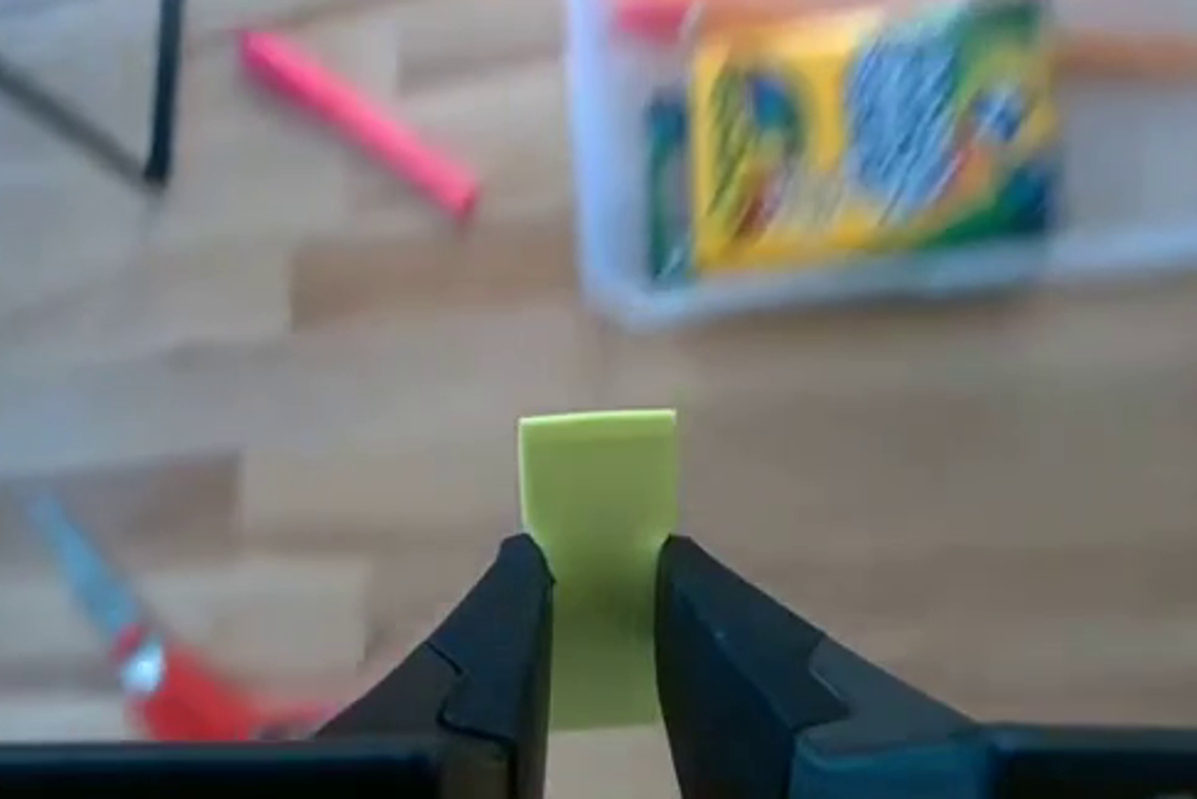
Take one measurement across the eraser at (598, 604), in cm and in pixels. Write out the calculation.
Actual size ≈ 4.2 cm
Opposite edges: (598, 414), (598, 726)
Size in the image = 726 − 414 = 312 px
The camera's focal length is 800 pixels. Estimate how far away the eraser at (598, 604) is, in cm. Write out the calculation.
Depth = focal length × actual size / size in the image = 800 × 4.2 / 312 = 10.8 cm
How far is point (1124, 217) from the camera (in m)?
0.248
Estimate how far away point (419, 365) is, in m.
0.290
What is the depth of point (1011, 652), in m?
0.228
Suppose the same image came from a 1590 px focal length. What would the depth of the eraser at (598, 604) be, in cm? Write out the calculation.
Depth = focal length × actual size / size in the image = 1590 × 4.2 / 312 = 21.4 cm
